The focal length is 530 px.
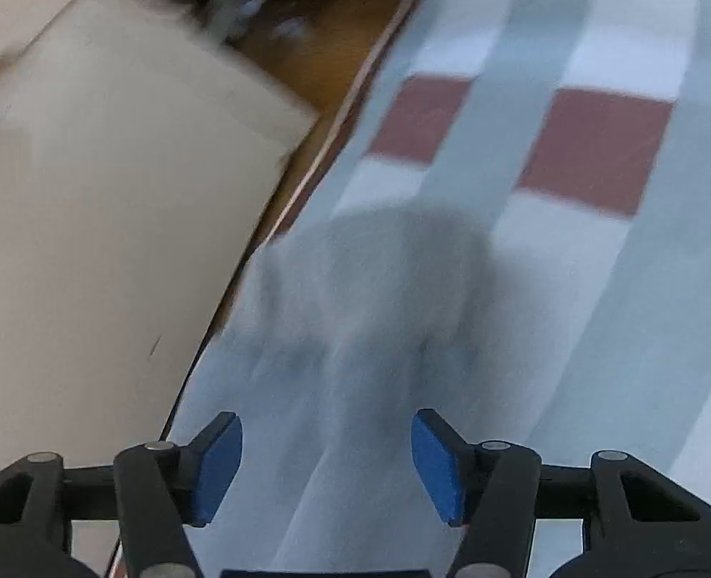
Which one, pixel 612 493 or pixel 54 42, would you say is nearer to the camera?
pixel 612 493

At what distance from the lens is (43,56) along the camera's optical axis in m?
0.297

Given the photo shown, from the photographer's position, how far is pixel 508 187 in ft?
0.978

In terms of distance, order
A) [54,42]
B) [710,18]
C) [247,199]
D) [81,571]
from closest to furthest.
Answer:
[81,571], [710,18], [54,42], [247,199]

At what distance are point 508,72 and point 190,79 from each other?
23.0 centimetres

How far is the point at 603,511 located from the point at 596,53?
296 millimetres

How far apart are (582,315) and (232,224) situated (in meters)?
0.272

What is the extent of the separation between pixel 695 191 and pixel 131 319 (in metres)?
0.369

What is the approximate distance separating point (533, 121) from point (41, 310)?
1.131 ft

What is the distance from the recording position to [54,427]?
0.333 meters

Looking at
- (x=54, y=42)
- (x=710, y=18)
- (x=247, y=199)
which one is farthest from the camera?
(x=247, y=199)

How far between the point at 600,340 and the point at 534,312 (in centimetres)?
4.0

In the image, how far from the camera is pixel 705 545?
5.5cm

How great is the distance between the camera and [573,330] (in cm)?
24.4

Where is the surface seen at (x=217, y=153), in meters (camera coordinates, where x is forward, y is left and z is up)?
(0.388, 0.105, 0.104)

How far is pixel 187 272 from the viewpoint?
15.25 inches

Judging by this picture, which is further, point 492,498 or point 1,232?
point 1,232

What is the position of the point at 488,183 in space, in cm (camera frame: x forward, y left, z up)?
(30.9, -8.1, 6.3)

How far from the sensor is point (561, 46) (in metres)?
0.300

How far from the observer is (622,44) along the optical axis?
10.47 inches

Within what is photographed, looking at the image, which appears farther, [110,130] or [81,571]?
[110,130]

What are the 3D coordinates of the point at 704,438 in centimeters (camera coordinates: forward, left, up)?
(17.9, -14.7, -6.1)

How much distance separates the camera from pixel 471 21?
0.359 metres
